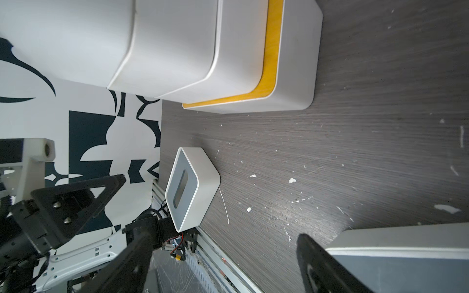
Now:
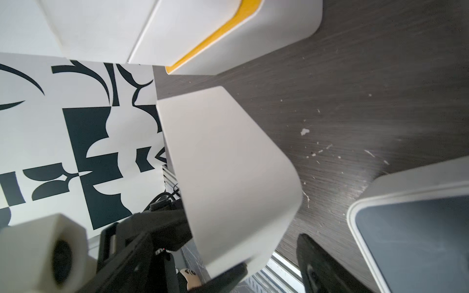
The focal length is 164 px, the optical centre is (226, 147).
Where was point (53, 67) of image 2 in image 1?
hidden
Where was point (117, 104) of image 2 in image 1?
[122, 115]
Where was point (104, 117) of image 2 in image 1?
[106, 125]
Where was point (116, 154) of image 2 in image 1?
[110, 161]
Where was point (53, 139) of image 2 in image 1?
[51, 138]
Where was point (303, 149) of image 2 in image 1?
[289, 195]
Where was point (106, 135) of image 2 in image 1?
[105, 142]
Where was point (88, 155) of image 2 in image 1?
[82, 159]
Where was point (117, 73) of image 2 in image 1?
hidden
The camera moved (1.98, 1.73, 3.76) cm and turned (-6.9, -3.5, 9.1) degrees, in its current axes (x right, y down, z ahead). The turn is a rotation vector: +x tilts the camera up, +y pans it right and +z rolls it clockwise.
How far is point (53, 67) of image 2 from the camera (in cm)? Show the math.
Same point in image 1: hidden, so can't triangulate
Depth: about 49.9 cm
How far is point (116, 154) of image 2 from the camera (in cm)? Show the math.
Same point in image 1: (110, 161)
Lens distortion: small
With the camera's turn undone = (110, 161) rotated by (6.9, 3.5, -9.1) degrees = (127, 158)
Parallax in x = 127 - 116 = 11 px
Pixels from centre = 127 - 226 = -99 px
Depth = (focal length * move right - pixels from centre * move ahead) / parallax = (164 * 1.98 - (-99) * 3.76) / 11 = (324.72 - (-372.24)) / 11 = 696.96 / 11 = 63.4 cm
